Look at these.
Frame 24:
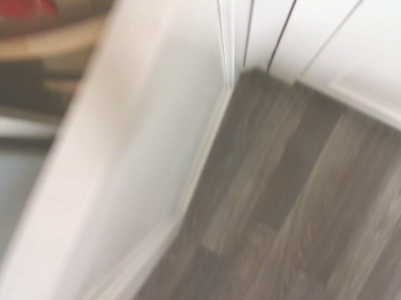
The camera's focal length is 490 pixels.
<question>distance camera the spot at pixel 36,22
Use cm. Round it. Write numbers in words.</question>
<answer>Fifty-four centimetres</answer>
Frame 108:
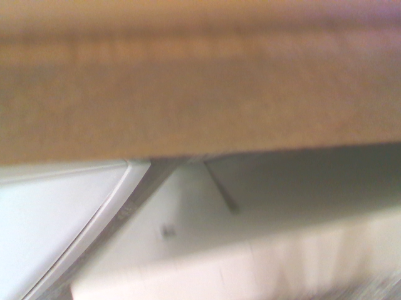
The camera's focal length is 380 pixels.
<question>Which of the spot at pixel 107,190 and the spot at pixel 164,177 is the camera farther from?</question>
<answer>The spot at pixel 164,177</answer>
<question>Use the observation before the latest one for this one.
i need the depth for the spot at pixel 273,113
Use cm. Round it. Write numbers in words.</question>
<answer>Ninety-four centimetres</answer>
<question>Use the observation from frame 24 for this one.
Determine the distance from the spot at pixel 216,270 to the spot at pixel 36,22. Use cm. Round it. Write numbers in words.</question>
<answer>Fifty-nine centimetres</answer>
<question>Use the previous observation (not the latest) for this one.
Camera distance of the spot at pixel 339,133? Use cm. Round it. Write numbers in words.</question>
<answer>Ninety-three centimetres</answer>
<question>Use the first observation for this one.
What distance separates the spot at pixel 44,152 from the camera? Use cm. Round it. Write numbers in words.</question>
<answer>Eighty-nine centimetres</answer>
